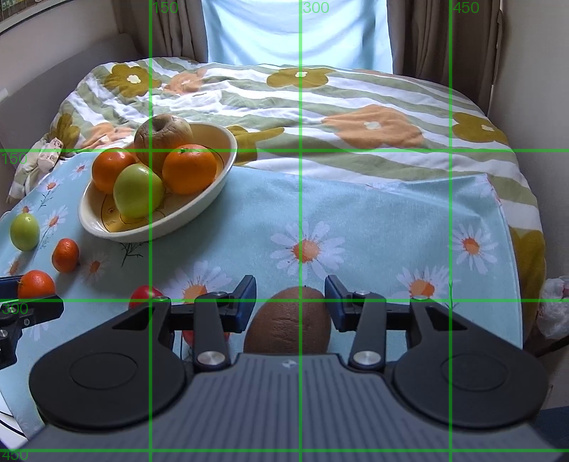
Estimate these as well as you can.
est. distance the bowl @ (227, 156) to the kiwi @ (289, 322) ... 0.201 m
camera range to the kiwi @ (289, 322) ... 0.112 m
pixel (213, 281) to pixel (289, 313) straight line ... 0.105 m
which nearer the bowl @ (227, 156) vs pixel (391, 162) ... the bowl @ (227, 156)
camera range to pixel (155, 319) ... 0.073 m
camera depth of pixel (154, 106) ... 0.967 m
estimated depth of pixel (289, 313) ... 0.115 m
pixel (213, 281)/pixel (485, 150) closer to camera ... pixel (213, 281)
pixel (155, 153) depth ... 0.259 m
